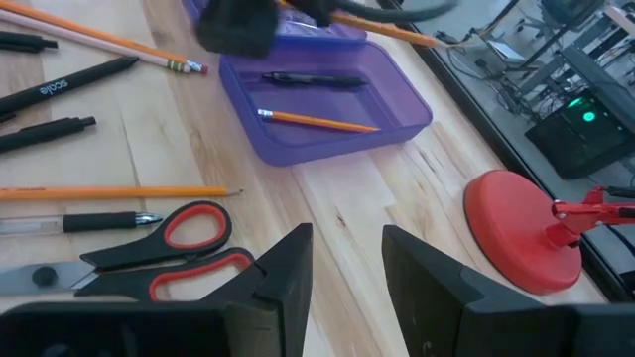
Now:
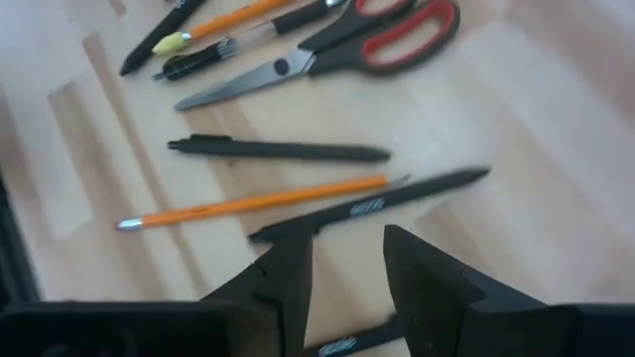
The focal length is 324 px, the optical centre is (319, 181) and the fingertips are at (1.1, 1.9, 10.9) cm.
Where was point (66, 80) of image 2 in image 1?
out of view
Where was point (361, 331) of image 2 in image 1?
out of view
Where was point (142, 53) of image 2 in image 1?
out of view
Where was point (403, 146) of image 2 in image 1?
out of view
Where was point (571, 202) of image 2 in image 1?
out of view
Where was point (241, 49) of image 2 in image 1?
[11, 234]
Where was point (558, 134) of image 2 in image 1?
out of view
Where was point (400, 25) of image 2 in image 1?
[200, 267]
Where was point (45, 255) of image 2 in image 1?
out of view
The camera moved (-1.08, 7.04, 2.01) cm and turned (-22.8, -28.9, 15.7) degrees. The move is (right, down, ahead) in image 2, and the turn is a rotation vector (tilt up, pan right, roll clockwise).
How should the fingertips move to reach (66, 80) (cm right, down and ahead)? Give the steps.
Same point in image 1: out of view, so can't triangulate
Depth ≈ 24.8 cm
Right of the camera ≈ -19.7 cm
Down from the camera ≈ -7.8 cm
Offset = (right, down, depth) - fingertips = (-19.7, -7.8, 24.8) - (1.1, 1.9, 10.9) = (-20.8, -9.7, 13.9) cm
If I closed now, would that point be between the fingertips? no
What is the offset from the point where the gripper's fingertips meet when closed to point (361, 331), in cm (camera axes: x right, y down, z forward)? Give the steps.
Same point in image 1: out of view, so can't triangulate
Depth ≈ 17.9 cm
Right of the camera = (x - centre x) * depth / focal length = (361 - 319) * 17.9 / 324 = 2.3 cm
Down from the camera = (y - centre y) * depth / focal length = (331 - 181) * 17.9 / 324 = 8.3 cm
Offset = (right, down, depth) - fingertips = (2.3, 8.3, 17.9) - (1.1, 1.9, 10.9) = (1.2, 6.4, 7.0) cm
If I closed now, would that point be between the fingertips? no
